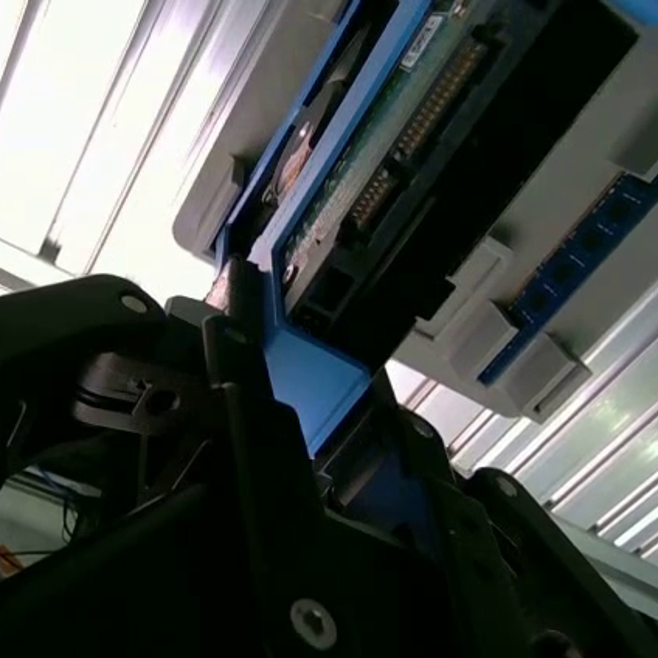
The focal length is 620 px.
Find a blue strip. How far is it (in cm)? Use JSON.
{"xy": [613, 218], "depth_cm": 25.2}
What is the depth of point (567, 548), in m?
0.106
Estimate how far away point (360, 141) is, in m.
0.129
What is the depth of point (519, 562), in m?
0.105
